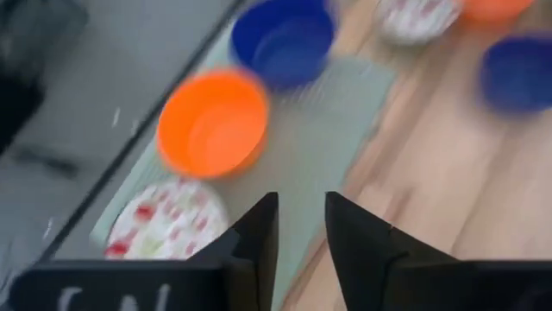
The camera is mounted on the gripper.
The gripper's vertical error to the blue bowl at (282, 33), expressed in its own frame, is three inches up.
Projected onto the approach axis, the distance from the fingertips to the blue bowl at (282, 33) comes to eleven inches.
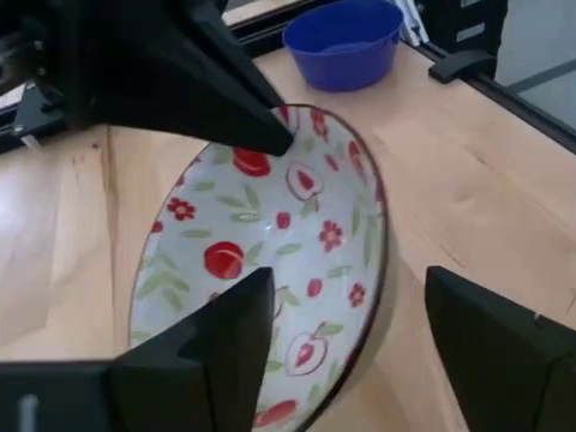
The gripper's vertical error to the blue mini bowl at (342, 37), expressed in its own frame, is four inches up.
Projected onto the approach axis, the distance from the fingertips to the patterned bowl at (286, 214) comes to two inches.
